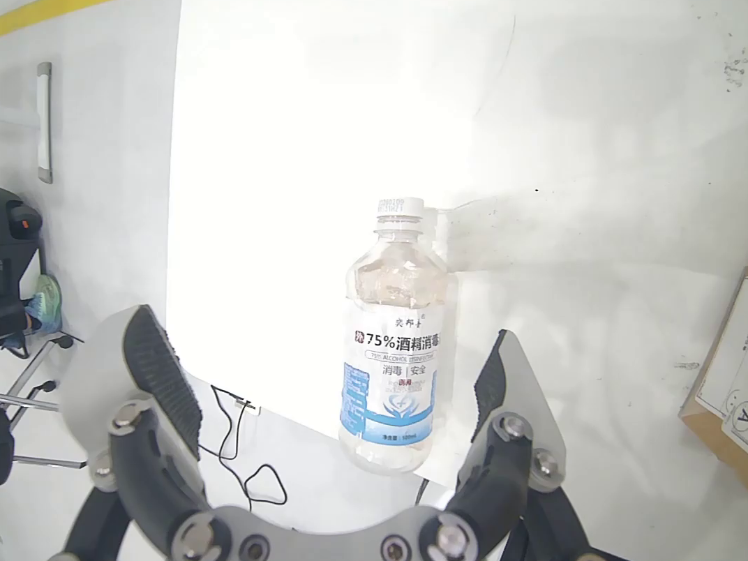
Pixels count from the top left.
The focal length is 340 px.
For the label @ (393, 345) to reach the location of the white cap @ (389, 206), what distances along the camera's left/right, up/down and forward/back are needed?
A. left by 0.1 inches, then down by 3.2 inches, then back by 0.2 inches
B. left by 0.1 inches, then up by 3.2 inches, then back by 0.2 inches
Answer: B. left by 0.1 inches, then up by 3.2 inches, then back by 0.2 inches
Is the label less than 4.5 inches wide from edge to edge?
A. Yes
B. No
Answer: A. Yes
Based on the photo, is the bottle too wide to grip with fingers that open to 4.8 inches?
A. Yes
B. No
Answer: B. No
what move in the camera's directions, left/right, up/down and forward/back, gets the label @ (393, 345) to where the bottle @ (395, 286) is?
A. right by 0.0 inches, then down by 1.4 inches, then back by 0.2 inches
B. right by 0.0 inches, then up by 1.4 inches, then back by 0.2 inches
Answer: B. right by 0.0 inches, then up by 1.4 inches, then back by 0.2 inches
